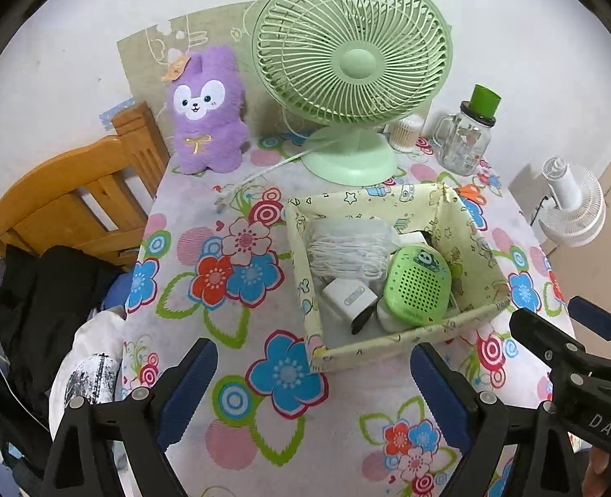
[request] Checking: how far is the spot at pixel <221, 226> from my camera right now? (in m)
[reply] 0.350
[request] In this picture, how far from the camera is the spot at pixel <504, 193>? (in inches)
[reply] 16.1
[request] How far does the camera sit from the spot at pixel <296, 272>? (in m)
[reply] 0.202
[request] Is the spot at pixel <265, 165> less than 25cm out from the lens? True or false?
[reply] False
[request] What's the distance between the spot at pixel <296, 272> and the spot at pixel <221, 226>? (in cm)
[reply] 19.3
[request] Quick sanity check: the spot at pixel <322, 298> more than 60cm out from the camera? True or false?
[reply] False
